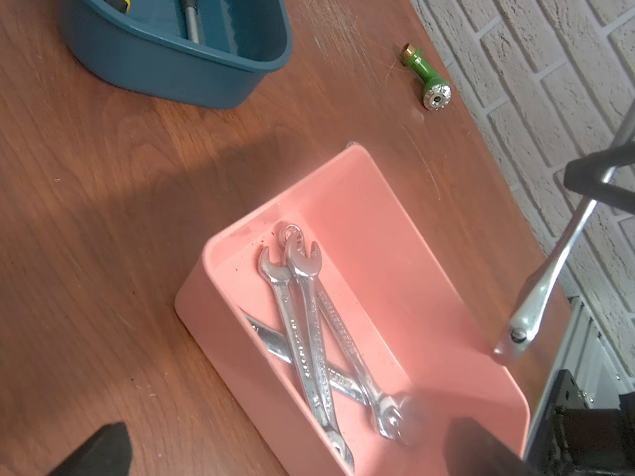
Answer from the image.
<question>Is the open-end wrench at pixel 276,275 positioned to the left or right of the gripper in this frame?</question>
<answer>left</answer>
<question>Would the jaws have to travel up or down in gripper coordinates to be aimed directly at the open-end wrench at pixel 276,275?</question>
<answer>down</answer>
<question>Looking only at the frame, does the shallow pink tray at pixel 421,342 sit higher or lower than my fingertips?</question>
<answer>higher</answer>
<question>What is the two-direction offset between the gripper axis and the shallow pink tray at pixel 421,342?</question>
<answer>right by 10.8 centimetres and down by 11.9 centimetres</answer>
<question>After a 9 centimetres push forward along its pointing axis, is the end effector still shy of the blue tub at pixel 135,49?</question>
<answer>yes</answer>
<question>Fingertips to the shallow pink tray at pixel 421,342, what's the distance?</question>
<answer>about 22.4 centimetres</answer>
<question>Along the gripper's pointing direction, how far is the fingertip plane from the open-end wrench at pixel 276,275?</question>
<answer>about 15.6 centimetres</answer>
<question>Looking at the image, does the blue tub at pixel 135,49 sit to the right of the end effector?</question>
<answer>no</answer>
